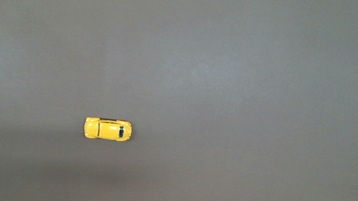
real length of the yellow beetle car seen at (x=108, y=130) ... 10.1 centimetres
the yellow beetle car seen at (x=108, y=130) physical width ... 4.1 centimetres
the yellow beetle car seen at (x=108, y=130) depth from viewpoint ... 56.6 centimetres
